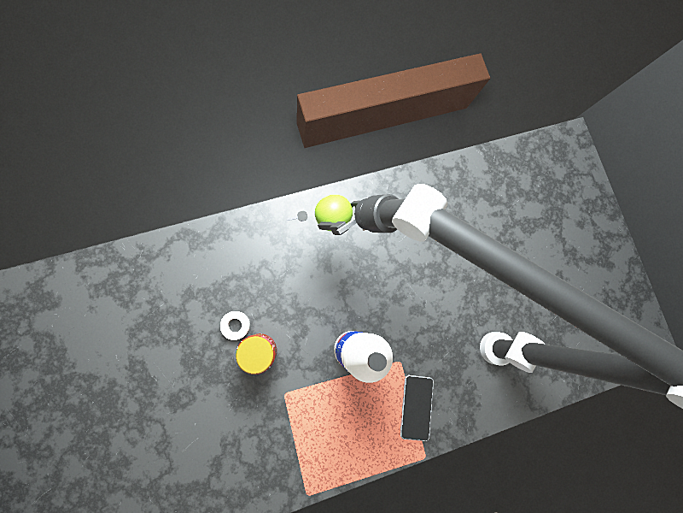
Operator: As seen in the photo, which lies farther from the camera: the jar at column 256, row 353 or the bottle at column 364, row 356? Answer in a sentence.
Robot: Of the jar at column 256, row 353 and the bottle at column 364, row 356, the one farther from the camera is the jar.
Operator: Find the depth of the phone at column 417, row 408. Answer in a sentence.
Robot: From the lens, the phone at column 417, row 408 is about 37.7 inches away.
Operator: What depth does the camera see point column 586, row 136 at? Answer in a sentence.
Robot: Judging by eye, point column 586, row 136 is 44.8 inches from the camera.
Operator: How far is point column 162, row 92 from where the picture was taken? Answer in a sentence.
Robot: From the lens, point column 162, row 92 is about 78.0 inches away.
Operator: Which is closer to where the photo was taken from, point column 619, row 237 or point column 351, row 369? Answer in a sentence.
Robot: Of point column 351, row 369 and point column 619, row 237, the one nearer the lens is point column 351, row 369.
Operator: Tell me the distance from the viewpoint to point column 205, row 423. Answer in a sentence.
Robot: The camera sees point column 205, row 423 at a depth of 35.8 inches.
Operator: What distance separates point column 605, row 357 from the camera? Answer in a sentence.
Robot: Judging by eye, point column 605, row 357 is 25.4 inches from the camera.
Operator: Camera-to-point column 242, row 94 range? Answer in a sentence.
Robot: Measured from the camera, point column 242, row 94 is 79.7 inches away.
